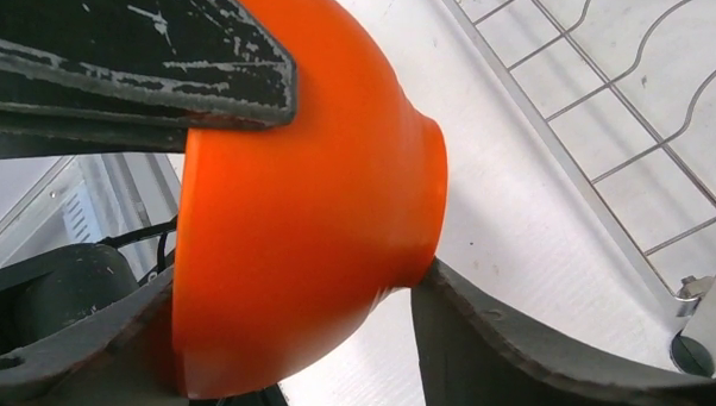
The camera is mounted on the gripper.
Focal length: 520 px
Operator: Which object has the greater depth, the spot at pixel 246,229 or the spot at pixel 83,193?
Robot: The spot at pixel 83,193.
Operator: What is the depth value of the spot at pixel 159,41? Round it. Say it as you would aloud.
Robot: Three inches.
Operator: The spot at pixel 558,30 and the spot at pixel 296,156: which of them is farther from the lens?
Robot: The spot at pixel 558,30.
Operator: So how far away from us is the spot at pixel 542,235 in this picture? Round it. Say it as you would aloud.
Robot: Eleven inches.
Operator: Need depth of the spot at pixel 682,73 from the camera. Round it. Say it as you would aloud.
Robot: Eleven inches.
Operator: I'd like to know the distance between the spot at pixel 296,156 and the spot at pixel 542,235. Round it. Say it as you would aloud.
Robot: Nine inches.
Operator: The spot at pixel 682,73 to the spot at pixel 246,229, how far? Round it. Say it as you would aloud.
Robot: Eleven inches.
